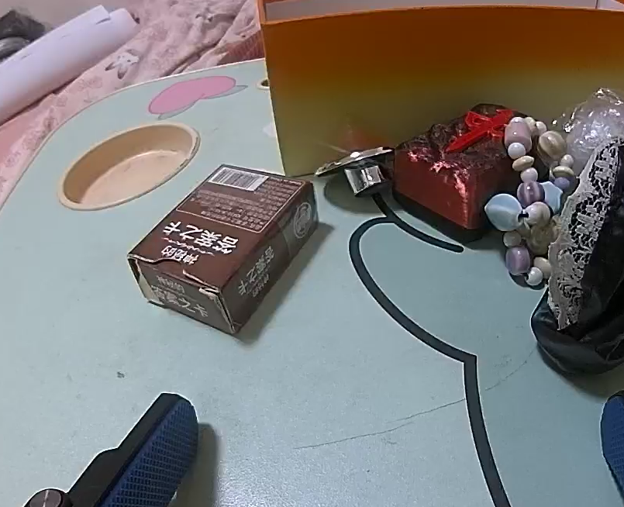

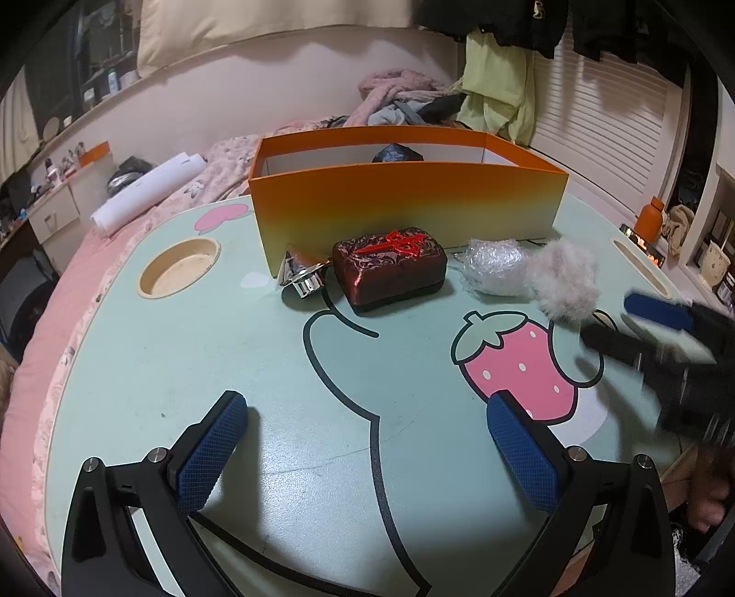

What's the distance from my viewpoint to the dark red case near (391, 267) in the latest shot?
14.2 cm
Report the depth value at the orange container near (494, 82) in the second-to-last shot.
17.5 cm
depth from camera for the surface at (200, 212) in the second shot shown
25.7 cm
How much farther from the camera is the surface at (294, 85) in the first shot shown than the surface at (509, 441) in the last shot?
8.5 cm
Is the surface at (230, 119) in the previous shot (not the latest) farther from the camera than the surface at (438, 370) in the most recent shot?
yes
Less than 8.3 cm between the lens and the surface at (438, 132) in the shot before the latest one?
no
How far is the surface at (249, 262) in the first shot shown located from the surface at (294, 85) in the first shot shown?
7.3 cm
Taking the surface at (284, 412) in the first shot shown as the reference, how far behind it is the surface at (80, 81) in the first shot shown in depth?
55.8 cm
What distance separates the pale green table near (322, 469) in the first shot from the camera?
10.6 cm
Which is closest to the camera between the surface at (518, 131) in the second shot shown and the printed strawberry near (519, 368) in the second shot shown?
the printed strawberry near (519, 368) in the second shot shown
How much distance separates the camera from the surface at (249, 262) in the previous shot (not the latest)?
13.8 cm
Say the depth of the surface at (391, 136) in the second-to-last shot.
18.8 cm
